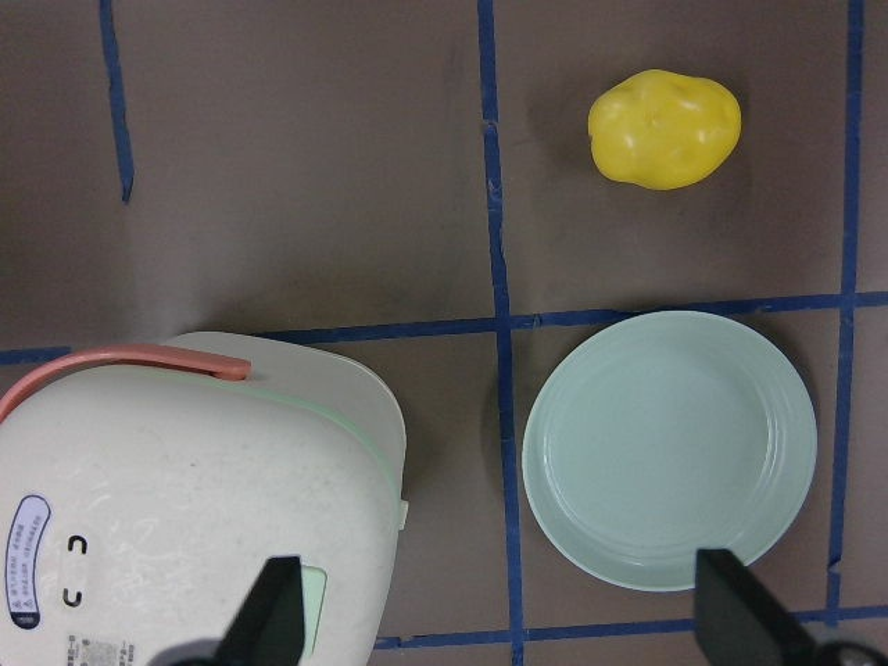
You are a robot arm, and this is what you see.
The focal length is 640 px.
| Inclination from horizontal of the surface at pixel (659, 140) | 11° |
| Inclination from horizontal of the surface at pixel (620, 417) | 5° |
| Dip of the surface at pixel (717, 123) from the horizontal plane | 21° |
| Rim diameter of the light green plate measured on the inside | 18.7 centimetres |
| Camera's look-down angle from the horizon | 80° |
